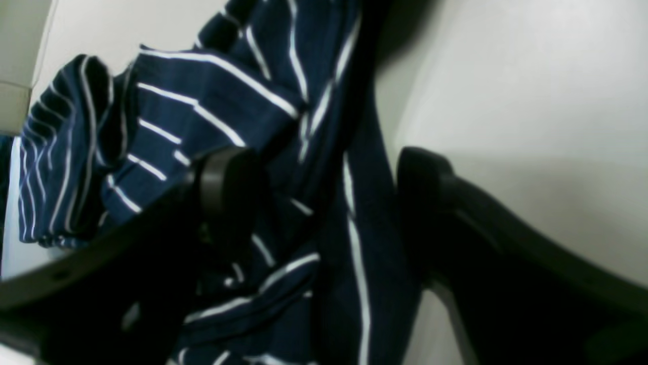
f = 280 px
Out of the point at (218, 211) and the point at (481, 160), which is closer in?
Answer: the point at (218, 211)
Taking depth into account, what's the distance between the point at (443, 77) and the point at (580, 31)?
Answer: 4.6 centimetres
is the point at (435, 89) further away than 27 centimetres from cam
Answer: no
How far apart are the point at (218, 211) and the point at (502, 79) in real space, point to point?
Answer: 11.4 centimetres
